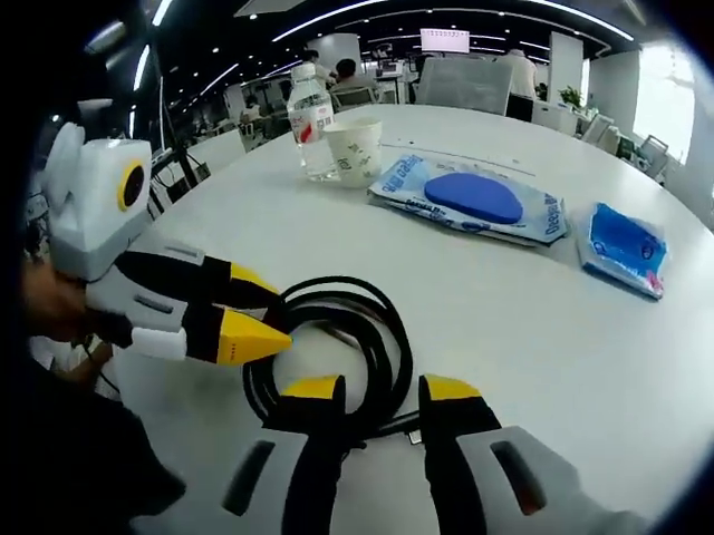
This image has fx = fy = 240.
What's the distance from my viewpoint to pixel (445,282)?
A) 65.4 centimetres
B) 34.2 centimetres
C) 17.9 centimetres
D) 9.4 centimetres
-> C)
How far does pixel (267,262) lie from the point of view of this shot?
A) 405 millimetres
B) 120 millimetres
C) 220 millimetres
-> C)
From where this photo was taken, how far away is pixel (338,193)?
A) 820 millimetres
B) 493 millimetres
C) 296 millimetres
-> C)
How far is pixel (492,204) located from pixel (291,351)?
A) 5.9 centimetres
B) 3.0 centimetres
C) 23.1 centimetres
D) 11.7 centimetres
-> C)
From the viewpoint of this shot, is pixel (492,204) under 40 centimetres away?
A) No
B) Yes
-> B)
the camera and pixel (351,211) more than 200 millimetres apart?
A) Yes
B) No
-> A)
